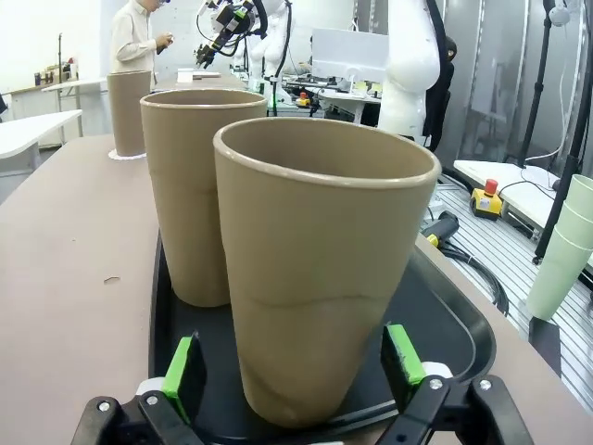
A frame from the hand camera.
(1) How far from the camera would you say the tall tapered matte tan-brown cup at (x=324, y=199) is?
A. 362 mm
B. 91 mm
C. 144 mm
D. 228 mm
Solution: B
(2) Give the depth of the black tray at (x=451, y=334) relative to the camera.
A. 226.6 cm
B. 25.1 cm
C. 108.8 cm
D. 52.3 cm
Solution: B
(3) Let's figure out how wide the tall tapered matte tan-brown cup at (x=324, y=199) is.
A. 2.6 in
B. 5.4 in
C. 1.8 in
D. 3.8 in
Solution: A
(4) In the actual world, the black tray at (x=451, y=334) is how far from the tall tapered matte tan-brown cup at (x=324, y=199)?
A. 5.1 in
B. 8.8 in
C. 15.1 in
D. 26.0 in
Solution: B
